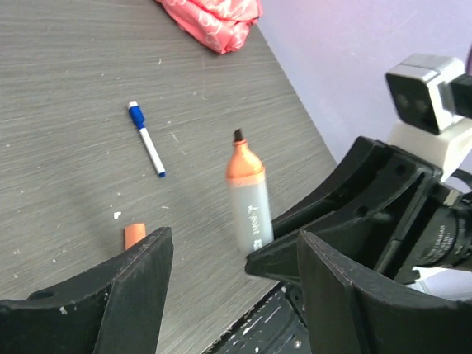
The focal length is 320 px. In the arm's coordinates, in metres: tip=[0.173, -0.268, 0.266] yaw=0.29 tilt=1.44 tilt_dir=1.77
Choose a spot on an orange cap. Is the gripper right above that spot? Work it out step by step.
Orange cap: at (134, 233)
Where the gripper would land: (86, 315)
Offset right in the image ≈ 0.026 m
Offset up in the image ≈ 0.090 m
Image right, in the arm's axes = (cos(yaw), sin(yaw)) = (cos(0.29), sin(0.29)) = (0.958, 0.286)
Image up, in the arm's axes = (-sin(yaw), cos(yaw)) = (-0.286, 0.958)
Move = offset right × image right + offset up × image up = 0.026 × (0.958, 0.286) + 0.090 × (-0.286, 0.958) = (-0.001, 0.094) m
Goal = tip + move = (0.173, -0.268) + (-0.001, 0.094) = (0.172, -0.174) m
Distance to move = √((-0.001)² + 0.094²) = 0.094 m
Lined up (within 0.02 m)? 0.094 ≥ 0.02, so no
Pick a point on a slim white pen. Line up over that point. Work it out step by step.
Slim white pen: at (136, 115)
Where the gripper would land: (86, 315)
Offset right in the image ≈ -0.001 m
Offset up in the image ≈ 0.254 m
Image right, in the arm's axes = (cos(yaw), sin(yaw)) = (cos(0.29), sin(0.29)) = (0.958, 0.286)
Image up, in the arm's axes = (-sin(yaw), cos(yaw)) = (-0.286, 0.958)
Move = offset right × image right + offset up × image up = -0.001 × (0.958, 0.286) + 0.254 × (-0.286, 0.958) = (-0.074, 0.243) m
Goal = tip + move = (0.173, -0.268) + (-0.074, 0.243) = (0.099, -0.025) m
Distance to move = √((-0.074)² + 0.243²) = 0.254 m
Lined up already (within 0.02 m)? 0.254 ≥ 0.02, so no
